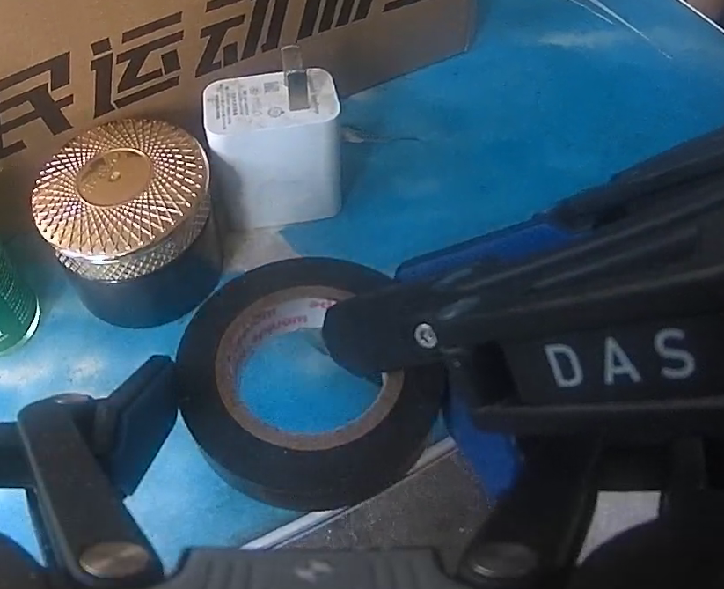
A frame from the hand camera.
How do the point at 240,406 and the dark jar @ 129,214 compare, which is closer to the camera?
point at 240,406
The point at 644,69 and the dark jar @ 129,214: distance in centimeters?
25.9
Which one is closer to the lens, the blue table @ 569,108 or the white charger @ 274,148, in this image?
white charger
What is the depth value of the black tape roll @ 305,390 in centimeters?
20.4
Based on this photo, what's the distance between the white charger @ 274,148 and the black tape roll @ 305,390 in centimeters?
7.8
Estimate how far from the lens the point at 279,396 is. [centimeters]
20.3
How far off is the point at 78,40 from whoever took this picture in centimeters?
18.4
